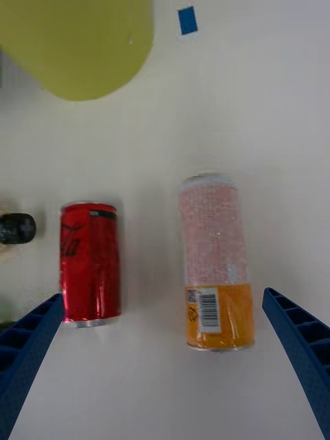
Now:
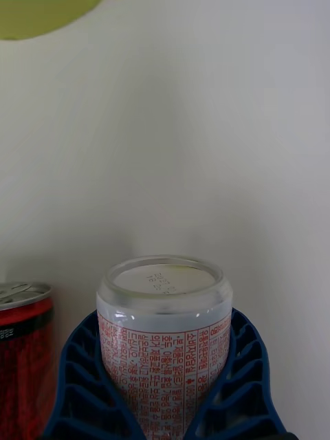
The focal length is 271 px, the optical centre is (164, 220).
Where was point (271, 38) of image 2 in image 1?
[227, 68]
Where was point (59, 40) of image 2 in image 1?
[114, 94]
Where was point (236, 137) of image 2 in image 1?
[212, 121]
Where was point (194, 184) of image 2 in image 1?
[191, 150]
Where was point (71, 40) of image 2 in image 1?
[120, 92]
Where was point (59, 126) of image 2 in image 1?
[116, 134]
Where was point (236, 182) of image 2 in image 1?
[215, 145]
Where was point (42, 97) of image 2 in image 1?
[107, 121]
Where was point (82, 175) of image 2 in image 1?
[129, 156]
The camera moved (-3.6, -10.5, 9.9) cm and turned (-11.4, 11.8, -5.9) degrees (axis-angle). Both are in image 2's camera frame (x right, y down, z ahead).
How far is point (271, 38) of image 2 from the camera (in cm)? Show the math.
Match in image 1: (227, 68)
Lens distortion: small
Without the rotation = (227, 68) rotated by (11.4, -11.8, 5.9) degrees = (195, 0)
Shift in x = 195 - 271 = -76 px
Pixels from centre = 195 - 164 = 31 px
Depth = (focal length × move right - pixels from centre × move ahead) / shift = (271 × (-3.6) - 31 × 9.9) / (-76) = (-975.6 - 306.9) / (-76) = -1282.5 / (-76) = 16.9 cm
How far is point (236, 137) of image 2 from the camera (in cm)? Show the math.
Match in image 1: (212, 121)
Lens distortion: small
Without the rotation = (212, 121) rotated by (11.4, -11.8, 5.9) degrees = (171, 60)
Shift in y = 60 - 137 = -77 px
Pixels from centre = 60 - 220 = -160 px
Depth = (focal length × move down - pixels from centre × move ahead) / shift = (271 × (-10.5) - (-160) × 9.9) / (-77) = (-2845.5 - (-1584)) / (-77) = -1261.5 / (-77) = 16.4 cm
